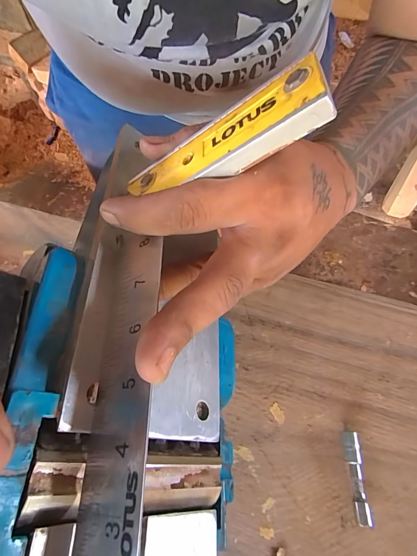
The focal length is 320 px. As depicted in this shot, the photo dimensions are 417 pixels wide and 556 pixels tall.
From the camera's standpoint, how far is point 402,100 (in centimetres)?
24.8

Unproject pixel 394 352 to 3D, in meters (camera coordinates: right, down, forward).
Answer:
(0.169, 0.068, 0.287)

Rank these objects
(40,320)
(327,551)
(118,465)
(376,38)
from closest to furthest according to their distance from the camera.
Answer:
(118,465), (40,320), (327,551), (376,38)

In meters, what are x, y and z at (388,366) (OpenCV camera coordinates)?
(0.161, 0.079, 0.282)

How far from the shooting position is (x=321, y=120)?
134 millimetres

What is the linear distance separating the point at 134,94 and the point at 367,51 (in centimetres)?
23.0

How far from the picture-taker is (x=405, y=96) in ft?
0.817

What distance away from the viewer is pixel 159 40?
24.4 cm

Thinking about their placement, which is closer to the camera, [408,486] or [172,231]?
[172,231]

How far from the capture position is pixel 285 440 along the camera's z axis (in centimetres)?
26.4

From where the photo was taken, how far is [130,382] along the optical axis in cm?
13.8

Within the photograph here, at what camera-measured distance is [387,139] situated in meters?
0.239

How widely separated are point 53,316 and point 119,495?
0.087m

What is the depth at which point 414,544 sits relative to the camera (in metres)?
0.227

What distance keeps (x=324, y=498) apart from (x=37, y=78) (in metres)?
1.695

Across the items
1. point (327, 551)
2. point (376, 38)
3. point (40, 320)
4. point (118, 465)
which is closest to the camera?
point (118, 465)

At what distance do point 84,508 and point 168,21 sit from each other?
0.290 metres

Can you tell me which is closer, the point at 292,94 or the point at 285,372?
the point at 292,94

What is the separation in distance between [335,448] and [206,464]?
13.2cm

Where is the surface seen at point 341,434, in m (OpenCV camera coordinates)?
(0.110, 0.129, 0.262)

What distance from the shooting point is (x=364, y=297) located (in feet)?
1.042

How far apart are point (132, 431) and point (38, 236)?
1.071ft

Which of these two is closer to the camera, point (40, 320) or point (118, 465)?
point (118, 465)
